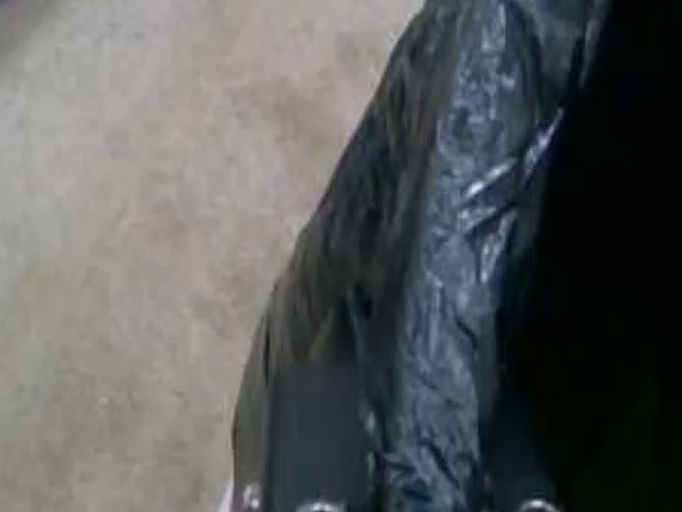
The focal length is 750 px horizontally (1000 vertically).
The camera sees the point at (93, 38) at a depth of 655 mm.
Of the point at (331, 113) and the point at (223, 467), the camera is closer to the point at (223, 467).
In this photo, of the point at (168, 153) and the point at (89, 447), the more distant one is the point at (168, 153).
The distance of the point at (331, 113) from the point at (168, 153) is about 146 mm.
